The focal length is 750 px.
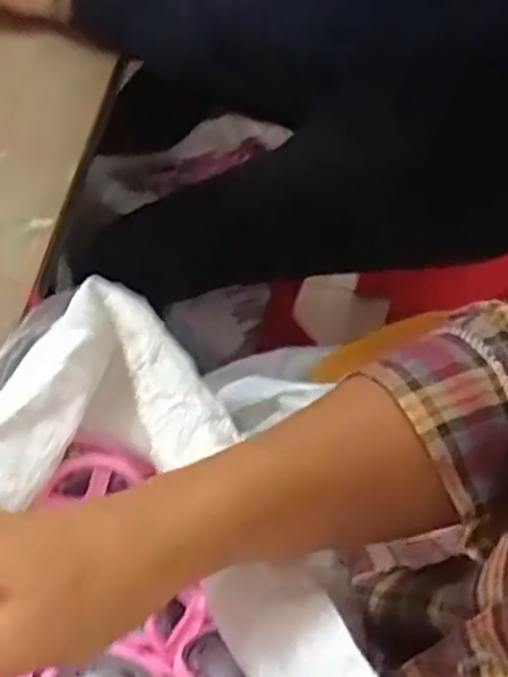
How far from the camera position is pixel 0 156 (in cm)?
61.5

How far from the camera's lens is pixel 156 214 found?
90.6cm

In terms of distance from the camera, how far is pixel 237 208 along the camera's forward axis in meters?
0.875

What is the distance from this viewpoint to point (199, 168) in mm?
1275

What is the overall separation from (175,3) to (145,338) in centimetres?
41.7

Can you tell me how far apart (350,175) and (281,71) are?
13.7 cm

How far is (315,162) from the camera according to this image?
0.796 metres

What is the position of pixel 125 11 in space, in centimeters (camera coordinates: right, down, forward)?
(-12.3, -30.8, 74.5)

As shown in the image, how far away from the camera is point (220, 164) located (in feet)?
4.213

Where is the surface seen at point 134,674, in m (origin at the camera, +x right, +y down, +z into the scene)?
(-0.057, 0.159, 0.340)

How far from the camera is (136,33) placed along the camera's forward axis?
762 mm

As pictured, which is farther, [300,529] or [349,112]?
[349,112]

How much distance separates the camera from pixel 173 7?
697 millimetres

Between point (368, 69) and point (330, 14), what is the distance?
0.056 m

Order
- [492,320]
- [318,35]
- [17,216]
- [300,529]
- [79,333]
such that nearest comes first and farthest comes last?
1. [300,529]
2. [492,320]
3. [79,333]
4. [17,216]
5. [318,35]

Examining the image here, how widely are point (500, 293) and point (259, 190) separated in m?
0.499

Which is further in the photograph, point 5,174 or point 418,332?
point 418,332

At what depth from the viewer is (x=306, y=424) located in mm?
299

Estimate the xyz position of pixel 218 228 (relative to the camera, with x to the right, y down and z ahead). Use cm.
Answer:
(-4.2, -12.7, 90.6)

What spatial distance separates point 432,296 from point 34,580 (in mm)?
1034

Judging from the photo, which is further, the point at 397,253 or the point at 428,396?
the point at 397,253

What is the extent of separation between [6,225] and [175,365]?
242 mm

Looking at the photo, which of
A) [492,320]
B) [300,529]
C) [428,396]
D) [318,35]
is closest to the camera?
[300,529]
